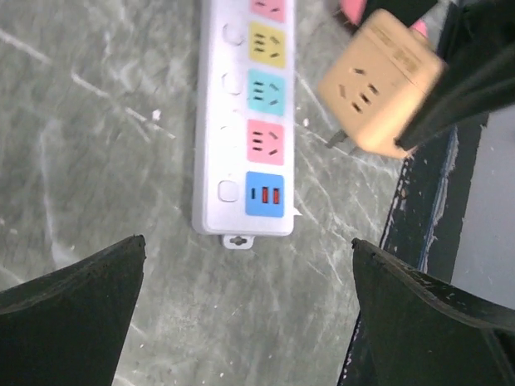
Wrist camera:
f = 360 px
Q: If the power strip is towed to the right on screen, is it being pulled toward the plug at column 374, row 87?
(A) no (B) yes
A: (B) yes
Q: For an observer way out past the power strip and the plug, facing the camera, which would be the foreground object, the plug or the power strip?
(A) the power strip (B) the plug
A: (A) the power strip
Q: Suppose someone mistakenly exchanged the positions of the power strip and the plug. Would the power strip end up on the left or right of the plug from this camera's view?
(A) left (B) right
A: (B) right
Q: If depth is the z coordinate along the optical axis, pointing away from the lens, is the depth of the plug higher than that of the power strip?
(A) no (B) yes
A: (A) no
